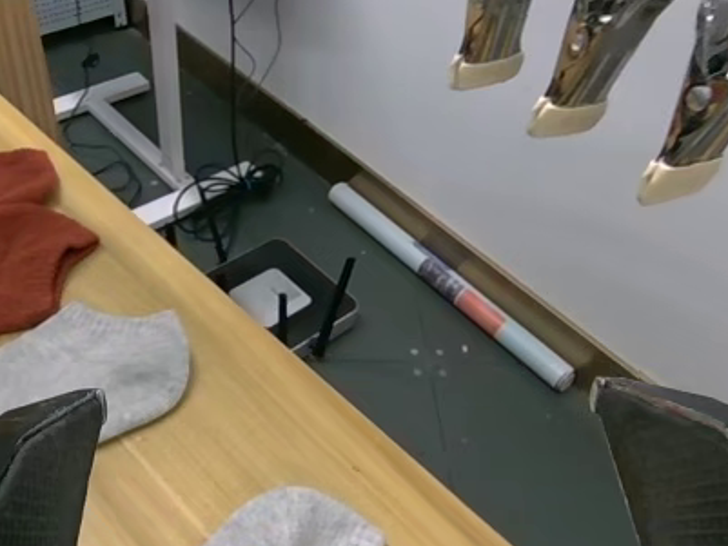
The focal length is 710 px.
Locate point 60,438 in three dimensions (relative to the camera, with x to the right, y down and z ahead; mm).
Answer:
(-37, 20, 82)

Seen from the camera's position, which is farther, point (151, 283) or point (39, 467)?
point (151, 283)

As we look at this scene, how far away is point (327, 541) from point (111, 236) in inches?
9.68

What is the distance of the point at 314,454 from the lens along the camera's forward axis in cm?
35.2

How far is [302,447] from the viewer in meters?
0.355

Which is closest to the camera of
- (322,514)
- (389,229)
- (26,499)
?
(26,499)

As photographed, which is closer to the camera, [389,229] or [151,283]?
[151,283]

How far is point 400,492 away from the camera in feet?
1.118

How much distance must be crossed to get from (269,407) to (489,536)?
0.416 ft

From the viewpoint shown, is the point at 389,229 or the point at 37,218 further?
the point at 389,229

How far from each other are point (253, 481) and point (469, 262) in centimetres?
96.8

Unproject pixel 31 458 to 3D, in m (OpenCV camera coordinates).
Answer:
(-0.036, 0.020, 0.072)

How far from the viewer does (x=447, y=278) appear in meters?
1.296

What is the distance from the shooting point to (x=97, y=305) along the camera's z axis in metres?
0.404

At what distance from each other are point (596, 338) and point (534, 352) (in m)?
0.112

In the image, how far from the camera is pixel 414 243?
4.390ft

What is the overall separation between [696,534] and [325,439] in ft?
0.953

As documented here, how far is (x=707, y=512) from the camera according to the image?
78mm

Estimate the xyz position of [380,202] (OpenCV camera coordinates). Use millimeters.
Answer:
(28, -133, 1376)

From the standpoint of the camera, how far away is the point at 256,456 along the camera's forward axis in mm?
347

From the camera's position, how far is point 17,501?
6.8 centimetres

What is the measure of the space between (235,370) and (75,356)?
0.087 meters

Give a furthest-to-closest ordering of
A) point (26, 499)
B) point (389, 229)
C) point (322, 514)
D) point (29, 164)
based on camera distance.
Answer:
point (389, 229) > point (29, 164) > point (322, 514) > point (26, 499)
